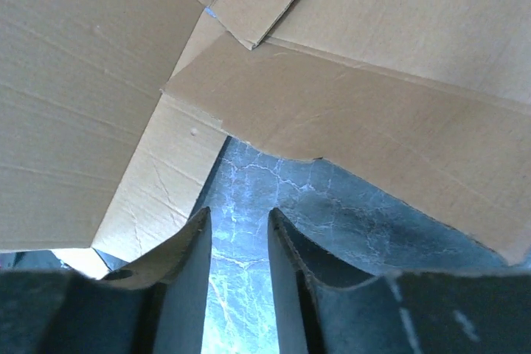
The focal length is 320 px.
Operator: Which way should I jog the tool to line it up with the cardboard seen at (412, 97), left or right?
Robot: right
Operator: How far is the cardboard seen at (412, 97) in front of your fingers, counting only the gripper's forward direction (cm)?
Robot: 3.1 cm
